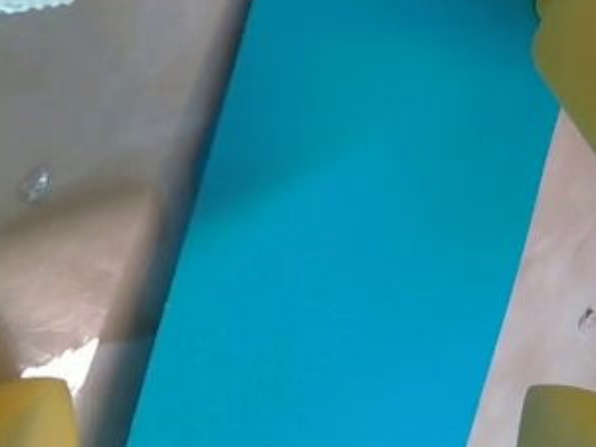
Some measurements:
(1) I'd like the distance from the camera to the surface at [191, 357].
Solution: That's 11.9 cm.
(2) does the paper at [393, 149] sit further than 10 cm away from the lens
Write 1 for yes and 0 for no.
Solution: 1
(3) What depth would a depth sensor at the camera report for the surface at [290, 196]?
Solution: Estimated at 12.4 cm.
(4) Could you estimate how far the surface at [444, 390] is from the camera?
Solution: It's 17.3 cm away.
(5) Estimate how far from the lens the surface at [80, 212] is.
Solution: I'd estimate 9.9 cm.
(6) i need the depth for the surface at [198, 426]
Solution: 12.4 cm.
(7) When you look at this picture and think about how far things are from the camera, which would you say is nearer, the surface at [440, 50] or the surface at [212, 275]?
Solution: The surface at [212, 275] is nearer.
